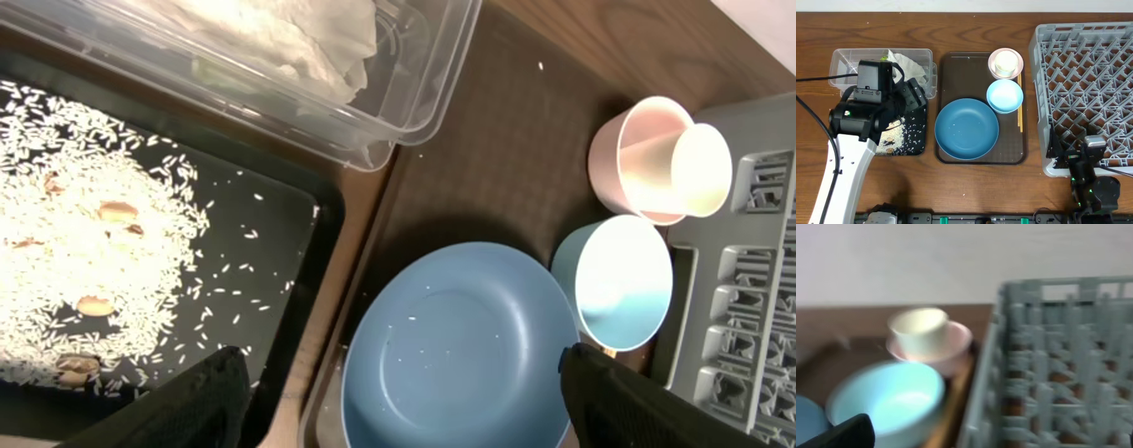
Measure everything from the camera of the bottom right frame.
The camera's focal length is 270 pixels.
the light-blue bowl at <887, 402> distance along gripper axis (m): 0.20
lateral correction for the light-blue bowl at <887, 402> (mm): 145 left
